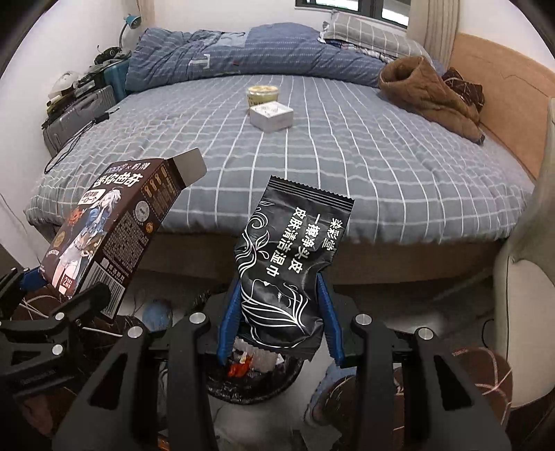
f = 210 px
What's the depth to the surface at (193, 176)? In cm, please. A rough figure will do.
20 cm

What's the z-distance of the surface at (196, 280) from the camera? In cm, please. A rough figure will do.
74 cm

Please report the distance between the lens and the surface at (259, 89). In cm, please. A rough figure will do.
43 cm

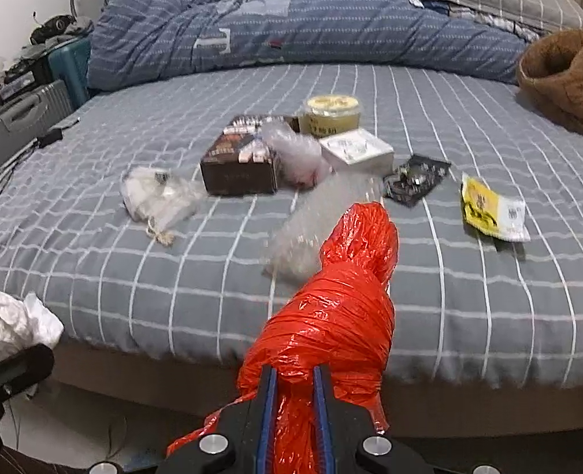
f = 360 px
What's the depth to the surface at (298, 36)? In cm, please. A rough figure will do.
94 cm

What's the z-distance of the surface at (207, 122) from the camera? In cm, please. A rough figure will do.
66 cm

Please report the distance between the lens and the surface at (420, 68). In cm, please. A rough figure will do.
96 cm

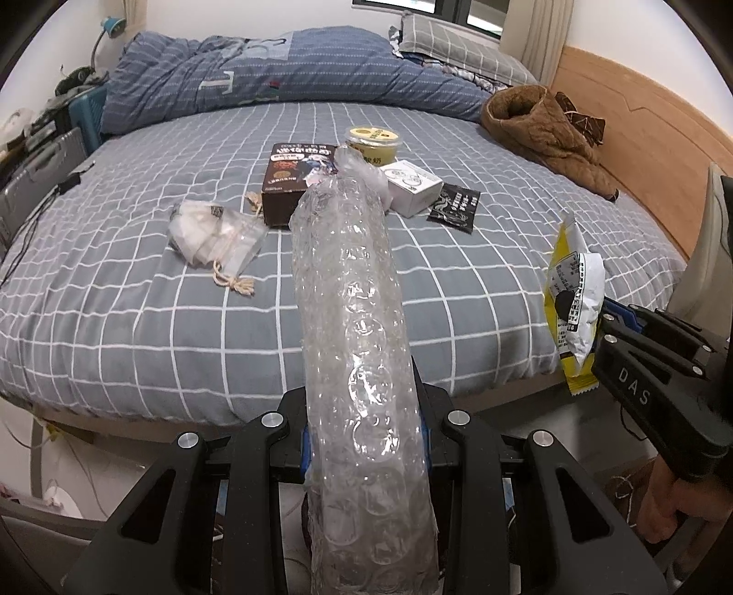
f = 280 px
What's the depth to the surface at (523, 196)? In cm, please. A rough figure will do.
45 cm

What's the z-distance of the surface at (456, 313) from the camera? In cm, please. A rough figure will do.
25 cm

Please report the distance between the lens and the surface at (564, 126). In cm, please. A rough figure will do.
55 cm

